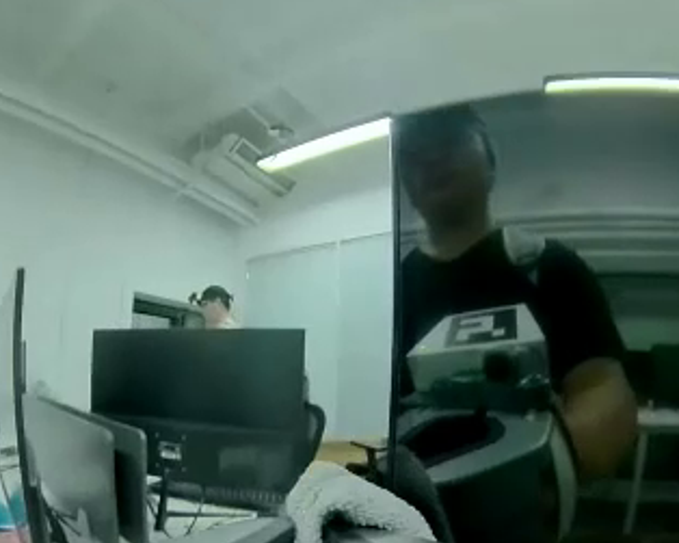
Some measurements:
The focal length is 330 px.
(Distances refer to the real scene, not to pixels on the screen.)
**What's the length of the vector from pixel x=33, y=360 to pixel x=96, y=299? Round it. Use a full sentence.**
As the crow flies, pixel x=33, y=360 to pixel x=96, y=299 is 2 ft.

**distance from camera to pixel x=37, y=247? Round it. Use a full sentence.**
Along the camera's viewing axis, pixel x=37, y=247 is 6 ft out.

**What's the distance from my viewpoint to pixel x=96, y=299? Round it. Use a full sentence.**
The z-distance from the camera to pixel x=96, y=299 is 8 ft.

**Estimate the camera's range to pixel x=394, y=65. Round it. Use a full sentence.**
Pixel x=394, y=65 has a depth from the camera of 9 ft.

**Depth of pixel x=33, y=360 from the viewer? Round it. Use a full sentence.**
From the viewpoint of this photo, pixel x=33, y=360 is 6 ft away.

